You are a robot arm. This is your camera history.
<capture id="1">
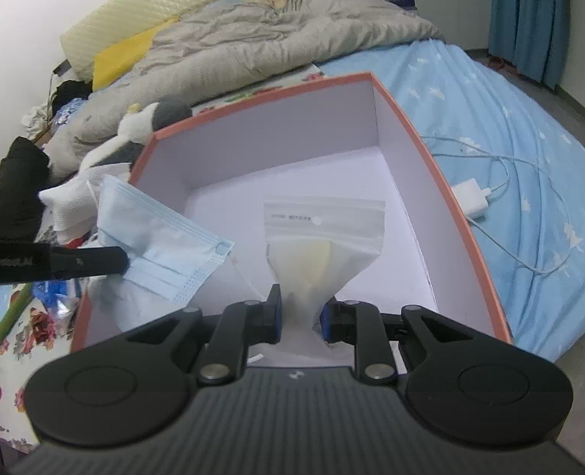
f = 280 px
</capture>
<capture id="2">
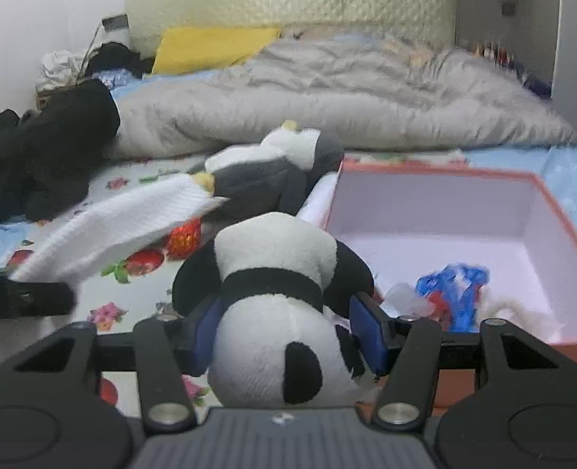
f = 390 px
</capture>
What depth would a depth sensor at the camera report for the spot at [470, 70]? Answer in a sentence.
The range from the camera to the spot at [470, 70] is 113.9 cm.
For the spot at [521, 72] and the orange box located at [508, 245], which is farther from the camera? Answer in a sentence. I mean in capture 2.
Ranking the spot at [521, 72] and the orange box located at [508, 245] by depth, the farther comes out as the spot at [521, 72].
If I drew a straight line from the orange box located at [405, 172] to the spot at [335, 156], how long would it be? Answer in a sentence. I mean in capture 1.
The distance from the orange box located at [405, 172] to the spot at [335, 156] is 13.4 cm.
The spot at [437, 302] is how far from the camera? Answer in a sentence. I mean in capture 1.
In camera coordinates, the spot at [437, 302] has a depth of 23.0 cm.
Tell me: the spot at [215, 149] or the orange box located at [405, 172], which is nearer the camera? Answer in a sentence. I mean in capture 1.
The spot at [215, 149] and the orange box located at [405, 172] differ in depth, and the closer of them is the orange box located at [405, 172].
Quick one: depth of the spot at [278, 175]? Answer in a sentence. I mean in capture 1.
The spot at [278, 175] sits 39.1 cm from the camera.
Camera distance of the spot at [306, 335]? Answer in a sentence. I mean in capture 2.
The spot at [306, 335] is at a depth of 11.3 cm.
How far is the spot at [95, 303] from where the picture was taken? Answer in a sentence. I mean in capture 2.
The spot at [95, 303] has a depth from the camera of 50.9 cm.
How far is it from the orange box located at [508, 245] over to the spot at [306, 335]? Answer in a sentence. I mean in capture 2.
A straight line from the orange box located at [508, 245] to the spot at [306, 335] would be 55.6 cm long.
